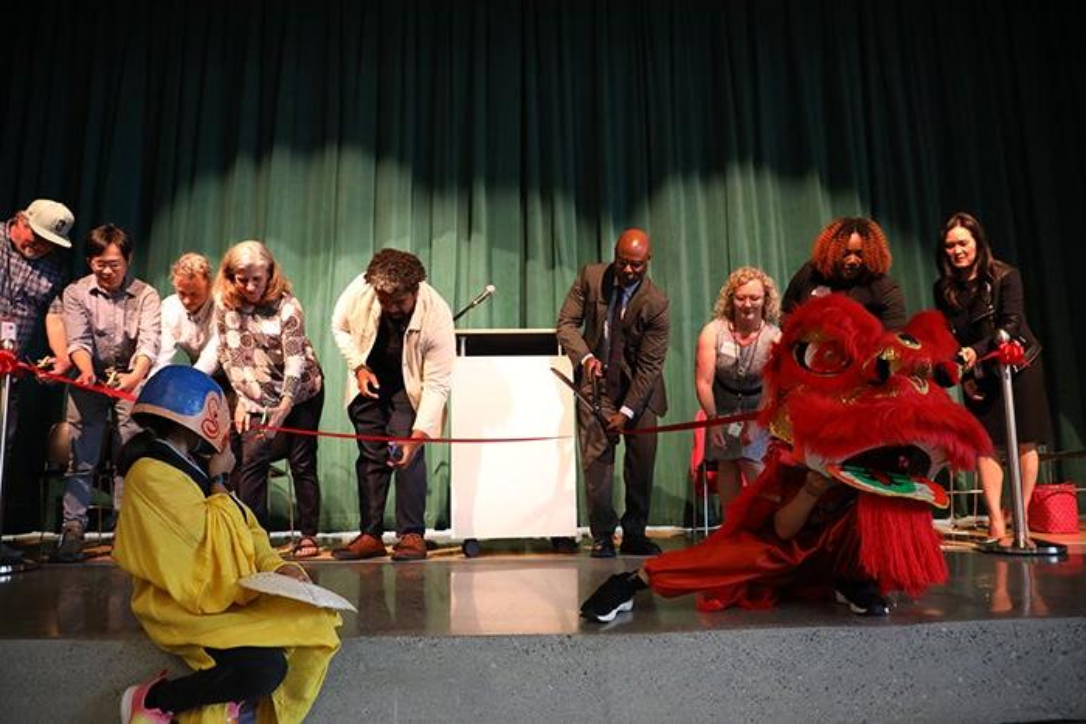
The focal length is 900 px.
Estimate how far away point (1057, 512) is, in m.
4.754
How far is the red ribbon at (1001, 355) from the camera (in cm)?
375.2
